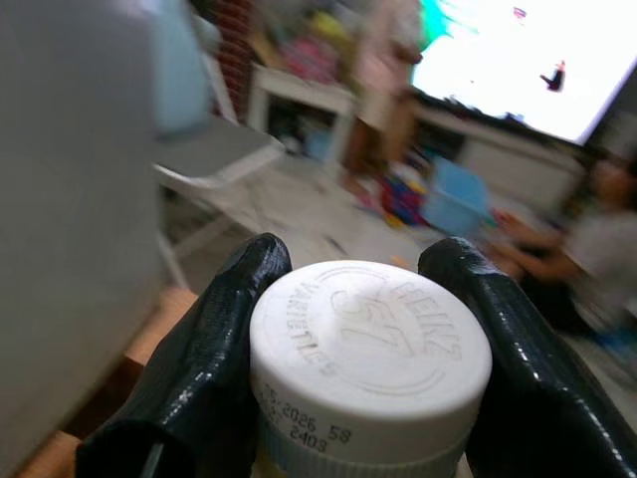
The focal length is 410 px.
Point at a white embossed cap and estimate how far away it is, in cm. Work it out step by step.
Pixel: (372, 358)
Opposite edges: (252, 369), (490, 369)
Apparent size = 490 - 252 = 238 px
Real size ≈ 3.5 cm
Distance from the camera = focal length · real size / apparent size = 410 · 3.5 / 238 = 6.0 cm
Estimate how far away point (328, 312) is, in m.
0.066
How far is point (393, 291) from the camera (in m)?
0.071
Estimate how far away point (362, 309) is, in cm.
6.7
